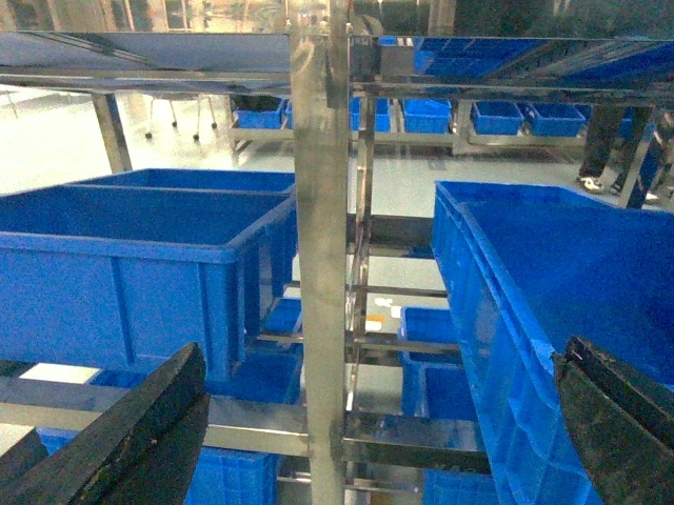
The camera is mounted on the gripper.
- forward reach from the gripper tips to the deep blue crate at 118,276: 32.1 cm
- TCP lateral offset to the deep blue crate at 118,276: left: 25.7 cm
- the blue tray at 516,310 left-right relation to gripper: right
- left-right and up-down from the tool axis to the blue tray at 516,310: right: 13.1 cm, down: 14.1 cm
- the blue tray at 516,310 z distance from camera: 34.7 cm
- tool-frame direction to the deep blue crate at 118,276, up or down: down
